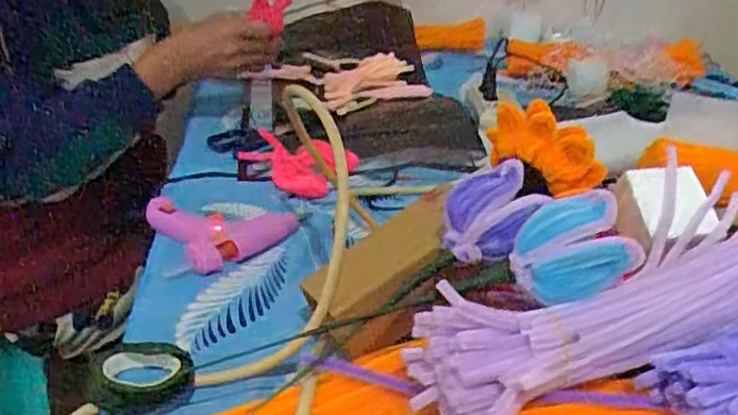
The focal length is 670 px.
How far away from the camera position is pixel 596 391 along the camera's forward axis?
1.211ft

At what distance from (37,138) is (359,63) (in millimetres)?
441

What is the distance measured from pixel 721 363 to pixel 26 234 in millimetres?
892

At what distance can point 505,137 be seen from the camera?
521 millimetres

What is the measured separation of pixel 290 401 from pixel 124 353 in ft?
0.458

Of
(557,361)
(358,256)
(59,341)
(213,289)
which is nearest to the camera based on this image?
(557,361)

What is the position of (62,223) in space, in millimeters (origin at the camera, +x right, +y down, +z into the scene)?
(-421, 23, 914)

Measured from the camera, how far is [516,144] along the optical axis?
1.660ft

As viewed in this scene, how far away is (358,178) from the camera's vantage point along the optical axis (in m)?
0.734

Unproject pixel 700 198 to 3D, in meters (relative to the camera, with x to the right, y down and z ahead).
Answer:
(0.241, -0.007, 0.485)

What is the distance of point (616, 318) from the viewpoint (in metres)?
0.374

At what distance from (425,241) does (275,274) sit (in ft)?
0.503

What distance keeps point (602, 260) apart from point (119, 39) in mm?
857

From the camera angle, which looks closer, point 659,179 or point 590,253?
point 590,253

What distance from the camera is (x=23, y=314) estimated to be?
3.179ft

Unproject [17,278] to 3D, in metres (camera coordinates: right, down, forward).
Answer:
(-0.512, 0.103, 0.971)

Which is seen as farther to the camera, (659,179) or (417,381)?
(659,179)

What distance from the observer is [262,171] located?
74.3cm

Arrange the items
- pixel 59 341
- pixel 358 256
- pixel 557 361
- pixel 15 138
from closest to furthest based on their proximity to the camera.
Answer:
pixel 557 361 < pixel 358 256 < pixel 15 138 < pixel 59 341

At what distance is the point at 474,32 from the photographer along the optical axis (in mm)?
1280

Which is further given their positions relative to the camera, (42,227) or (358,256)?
(42,227)

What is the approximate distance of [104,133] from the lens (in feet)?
2.619

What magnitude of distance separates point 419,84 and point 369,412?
0.701m
